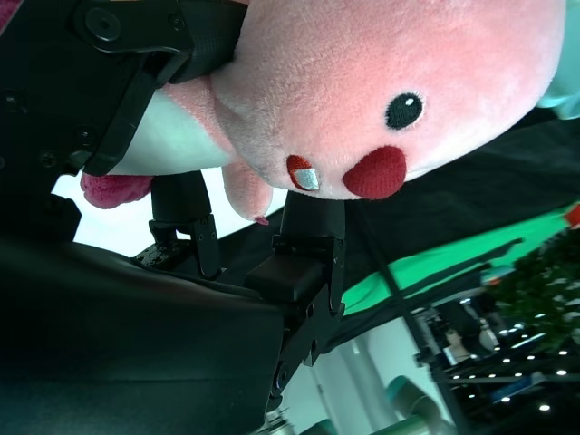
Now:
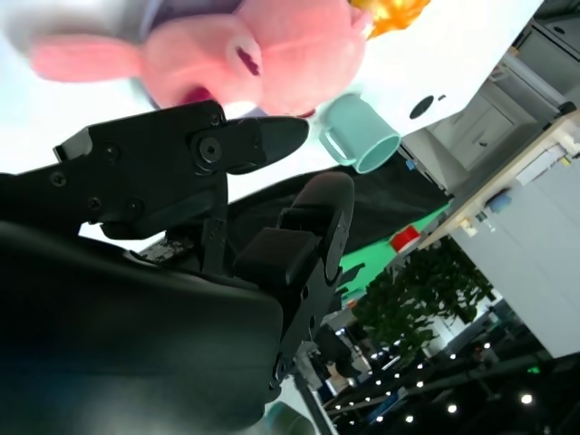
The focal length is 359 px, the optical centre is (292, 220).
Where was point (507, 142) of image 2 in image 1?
out of view
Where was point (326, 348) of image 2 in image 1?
[452, 320]
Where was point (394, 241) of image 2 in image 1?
[572, 214]
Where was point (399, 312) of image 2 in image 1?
[545, 291]
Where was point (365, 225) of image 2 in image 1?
[532, 192]
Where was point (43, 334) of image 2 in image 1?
on the gripper
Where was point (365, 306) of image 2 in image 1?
[501, 278]
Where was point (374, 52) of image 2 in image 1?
out of view
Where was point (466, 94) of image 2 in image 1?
out of view
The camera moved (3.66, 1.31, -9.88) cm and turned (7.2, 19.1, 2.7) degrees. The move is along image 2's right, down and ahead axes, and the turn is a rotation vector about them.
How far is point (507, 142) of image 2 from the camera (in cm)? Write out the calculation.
In image 1: out of view, so can't triangulate
Depth by eye ≈ 183.1 cm
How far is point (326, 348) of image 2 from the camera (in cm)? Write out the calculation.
In image 1: (452, 320)
Lens distortion: small
Corrected for the turn = (452, 320) rotated by (-7.2, -19.1, -2.7) degrees = (332, 355)
Parallax in y = 355 - 348 = 7 px, too small to triangulate
Depth by eye ≈ 300.8 cm
